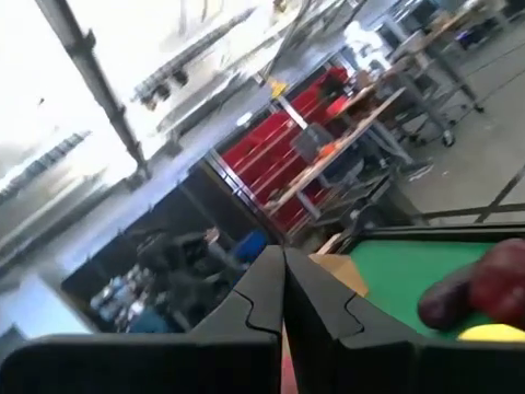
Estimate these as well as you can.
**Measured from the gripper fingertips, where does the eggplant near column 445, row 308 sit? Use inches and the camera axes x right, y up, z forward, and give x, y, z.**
[7.9, -3.9, 10.9]

